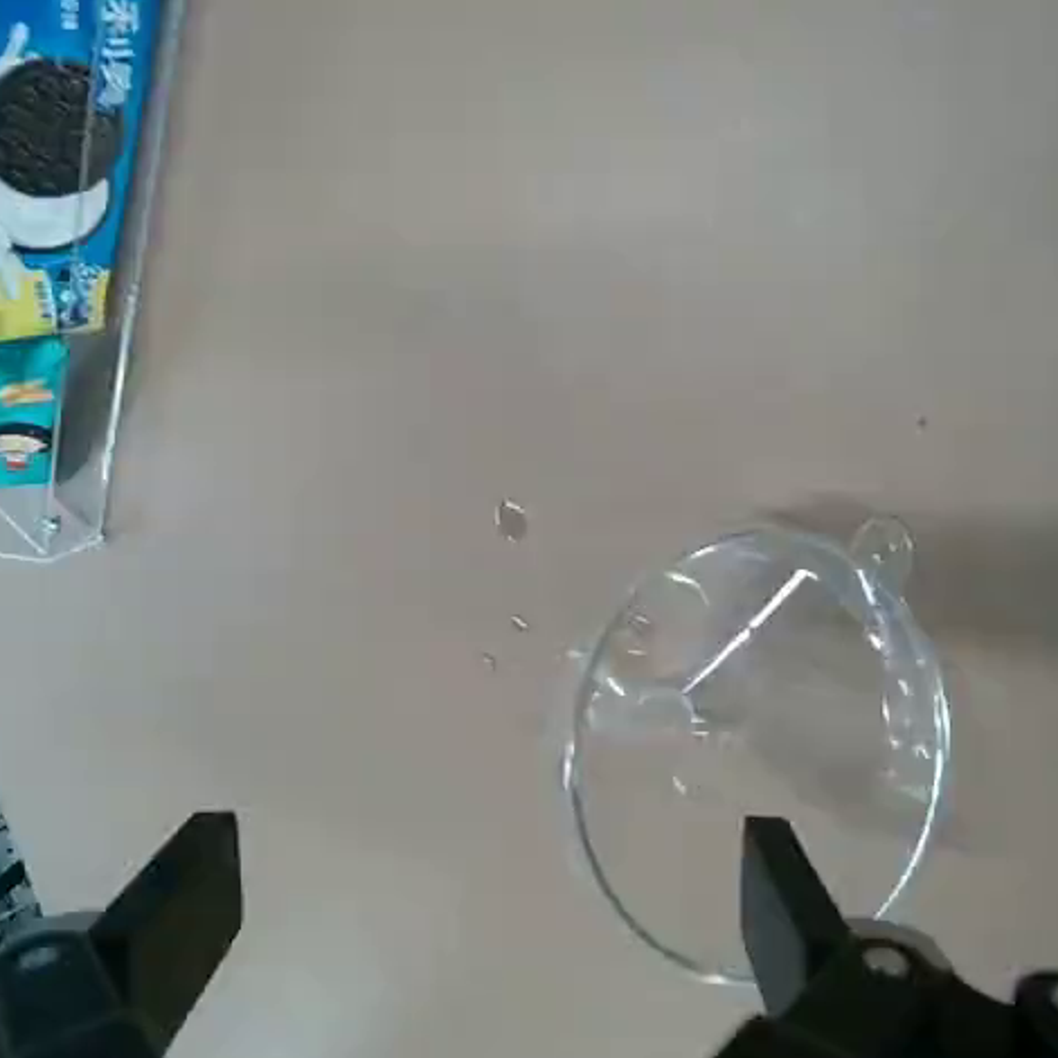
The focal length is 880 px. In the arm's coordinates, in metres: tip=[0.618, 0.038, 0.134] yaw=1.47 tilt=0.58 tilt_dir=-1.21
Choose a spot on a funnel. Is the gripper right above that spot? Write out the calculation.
Funnel: pixel (766, 748)
Spot straight below the gripper: (751, 564)
Error right in the image ≈ 0.010 m
Error up in the image ≈ -0.064 m
Image right, in the arm's axes = (cos(yaw), sin(yaw)) = (cos(1.47), sin(1.47)) = (0.101, 0.995)
Image up, in the arm's axes = (-sin(yaw), cos(yaw)) = (-0.995, 0.101)
Move = error right · image right + error up · image up = 0.010 · (0.101, 0.995) + (-0.064) · (-0.995, 0.101) = (0.065, 0.003) m
Target = tip + move = (0.618, 0.038) + (0.065, 0.003) = (0.683, 0.041) m
Distance to move = √(0.065² + 0.003²) = 0.065 m
Lined up (within 0.02 m)? 0.065 ≥ 0.02, so no
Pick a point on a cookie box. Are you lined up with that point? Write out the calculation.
Cookie box: pixel (12, 160)
Spot straight below the gripper: (751, 564)
Error right in the image ≈ -0.258 m
Error up in the image ≈ 0.121 m
Image right, in the arm's axes = (cos(yaw), sin(yaw)) = (cos(1.47), sin(1.47)) = (0.101, 0.995)
Image up, in the arm's axes = (-sin(yaw), cos(yaw)) = (-0.995, 0.101)
Move = error right · image right + error up · image up = -0.258 · (0.101, 0.995) + 0.121 · (-0.995, 0.101) = (-0.146, -0.244) m
Target = tip + move = (0.618, 0.038) + (-0.146, -0.244) = (0.472, -0.206) m
Distance to move = √((-0.146)² + (-0.244)²) = 0.284 m
Lined up (within 0.02 m)? 0.284 ≥ 0.02, so no
